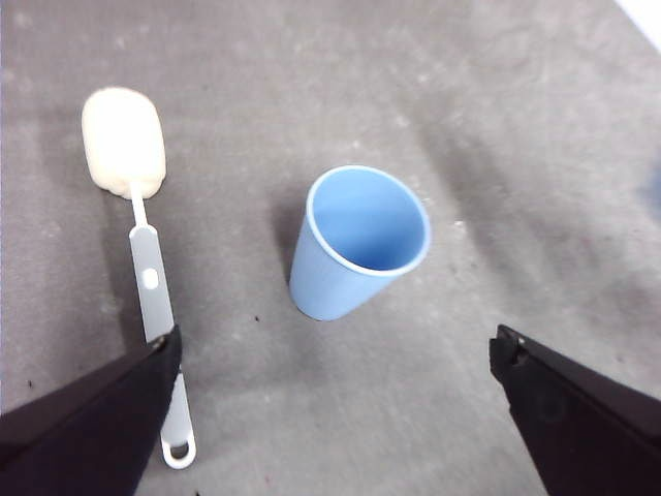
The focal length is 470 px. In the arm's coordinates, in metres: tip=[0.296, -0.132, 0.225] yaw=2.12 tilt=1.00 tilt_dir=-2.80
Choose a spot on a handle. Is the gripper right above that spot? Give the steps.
Handle: pixel (178, 438)
Spot straight below the gripper: (238, 475)
Offset right in the image ≈ -0.040 m
Offset up in the image ≈ 0.019 m
Image right, in the arm's axes = (cos(yaw), sin(yaw)) = (cos(2.12), sin(2.12)) = (-0.522, 0.853)
Image up, in the arm's axes = (-sin(yaw), cos(yaw)) = (-0.853, -0.522)
Move = offset right × image right + offset up × image up = -0.040 × (-0.522, 0.853) + 0.019 × (-0.853, -0.522) = (0.005, -0.044) m
Target = tip + move = (0.296, -0.132) + (0.005, -0.044) = (0.301, -0.176) m
Length of the move = √(0.005² + (-0.044)²) = 0.044 m
Lined up (within 0.02 m)? 0.044 ≥ 0.02, so no
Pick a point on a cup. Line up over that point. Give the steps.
Cup: pixel (366, 231)
Spot straight below the gripper: (238, 475)
Offset right in the image ≈ 0.071 m
Offset up in the image ≈ 0.164 m
Image right, in the arm's axes = (cos(yaw), sin(yaw)) = (cos(2.12), sin(2.12)) = (-0.522, 0.853)
Image up, in the arm's axes = (-sin(yaw), cos(yaw)) = (-0.853, -0.522)
Move = offset right × image right + offset up × image up = 0.071 × (-0.522, 0.853) + 0.164 × (-0.853, -0.522) = (-0.177, -0.025) m
Target = tip + move = (0.296, -0.132) + (-0.177, -0.025) = (0.119, -0.157) m
Length of the move = √((-0.177)² + (-0.025)²) = 0.179 m
Lined up already (within 0.02 m)? 0.179 ≥ 0.02, so no
